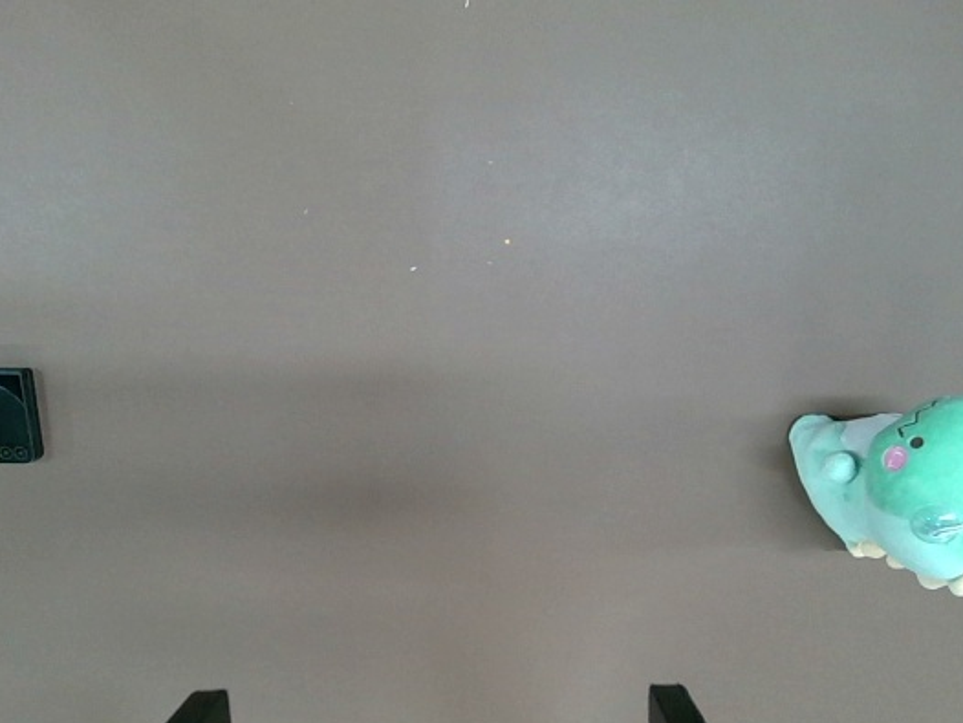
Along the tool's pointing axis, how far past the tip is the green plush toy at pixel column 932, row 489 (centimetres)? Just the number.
29
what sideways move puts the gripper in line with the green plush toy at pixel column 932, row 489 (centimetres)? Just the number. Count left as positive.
-30
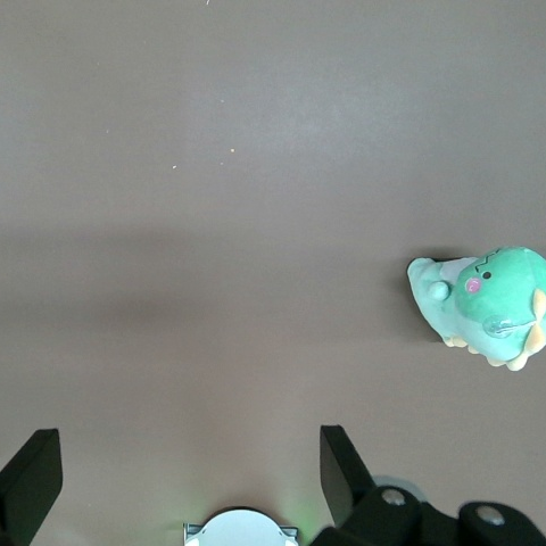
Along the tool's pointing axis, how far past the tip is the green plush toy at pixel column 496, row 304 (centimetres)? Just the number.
29
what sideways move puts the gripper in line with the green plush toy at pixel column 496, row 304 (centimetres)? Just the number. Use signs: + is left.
-30
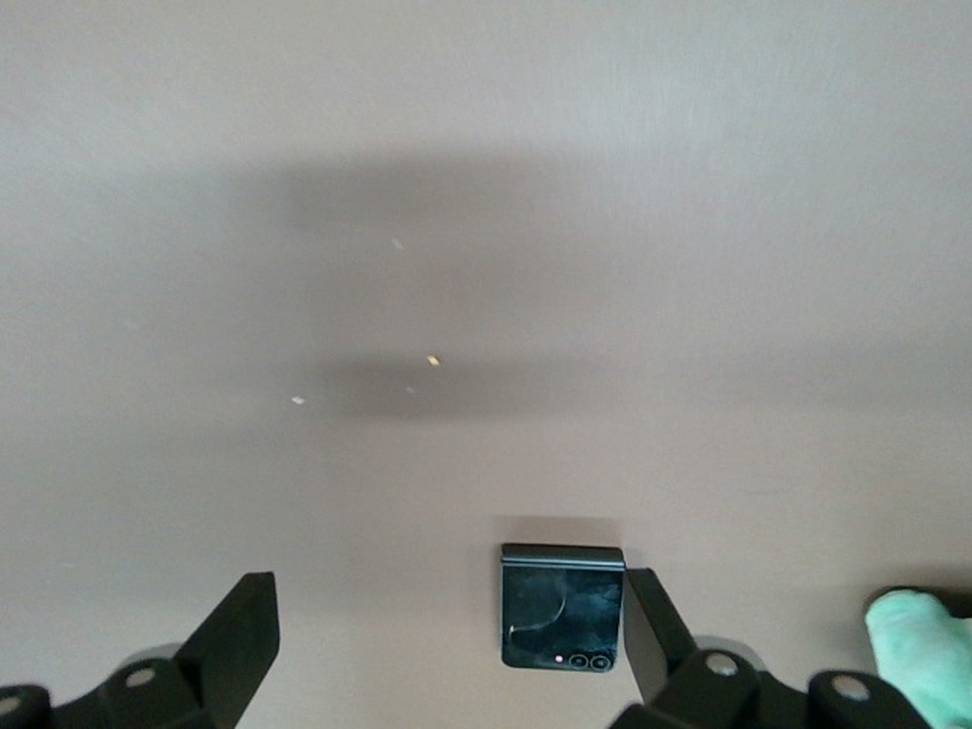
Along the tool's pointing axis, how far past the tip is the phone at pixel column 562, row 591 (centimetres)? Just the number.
17
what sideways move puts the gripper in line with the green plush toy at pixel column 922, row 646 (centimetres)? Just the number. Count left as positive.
-24
